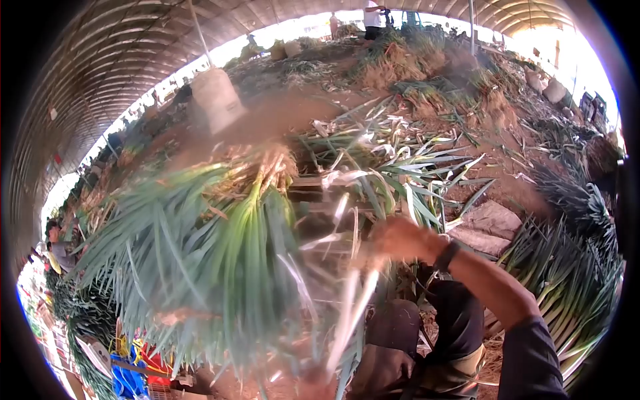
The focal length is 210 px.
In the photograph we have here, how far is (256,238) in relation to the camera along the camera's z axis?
56.3 cm

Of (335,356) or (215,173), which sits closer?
(335,356)

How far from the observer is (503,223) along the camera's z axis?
75.3 cm

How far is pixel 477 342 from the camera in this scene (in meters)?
0.29

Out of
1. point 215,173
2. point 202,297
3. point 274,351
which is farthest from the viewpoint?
point 215,173

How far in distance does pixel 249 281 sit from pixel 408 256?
408mm

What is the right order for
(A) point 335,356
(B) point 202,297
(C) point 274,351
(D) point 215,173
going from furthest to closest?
(D) point 215,173, (C) point 274,351, (B) point 202,297, (A) point 335,356

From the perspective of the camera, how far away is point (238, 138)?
1815 mm

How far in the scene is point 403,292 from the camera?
1.729 ft

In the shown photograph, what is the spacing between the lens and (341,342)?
14.08 inches

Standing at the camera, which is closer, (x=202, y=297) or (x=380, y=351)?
(x=380, y=351)

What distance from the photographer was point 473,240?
793 mm

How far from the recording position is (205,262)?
0.45m

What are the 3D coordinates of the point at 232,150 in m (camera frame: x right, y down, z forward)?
(-0.429, -0.282, 0.910)

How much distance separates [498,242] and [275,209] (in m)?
1.04

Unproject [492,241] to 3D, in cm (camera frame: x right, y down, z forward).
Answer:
(83.6, 16.2, 72.9)

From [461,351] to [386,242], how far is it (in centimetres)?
33.8

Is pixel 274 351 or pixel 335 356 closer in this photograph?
pixel 335 356

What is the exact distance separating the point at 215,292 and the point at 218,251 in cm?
10.9

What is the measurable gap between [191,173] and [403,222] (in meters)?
0.60

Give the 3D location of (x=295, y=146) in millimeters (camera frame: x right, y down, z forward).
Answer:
(-177, -447, 1448)

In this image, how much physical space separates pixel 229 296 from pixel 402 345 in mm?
443

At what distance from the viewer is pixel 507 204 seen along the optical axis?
830mm
